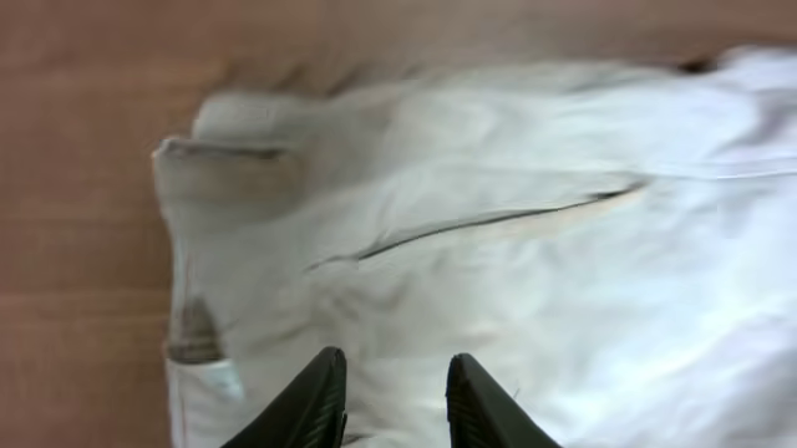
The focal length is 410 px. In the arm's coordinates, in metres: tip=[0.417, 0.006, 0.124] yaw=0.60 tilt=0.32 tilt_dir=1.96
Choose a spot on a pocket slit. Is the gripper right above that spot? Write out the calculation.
Pocket slit: at (485, 223)
Where the gripper would land: (381, 252)
Gap right in the image ≈ 0.057 m
Gap up in the image ≈ 0.017 m
Image right, in the arm's axes = (cos(yaw), sin(yaw)) = (cos(0.60), sin(0.60)) = (0.825, 0.565)
Image up, in the arm's axes = (-sin(yaw), cos(yaw)) = (-0.565, 0.825)
Move = gap right · image right + gap up · image up = 0.057 · (0.825, 0.565) + 0.017 · (-0.565, 0.825) = (0.037, 0.046) m
Target = tip + move = (0.417, 0.006) + (0.037, 0.046) = (0.454, 0.052) m
Length of the move = √(0.037² + 0.046²) = 0.059 m
Lined up (within 0.02 m)? 0.059 ≥ 0.02, so no
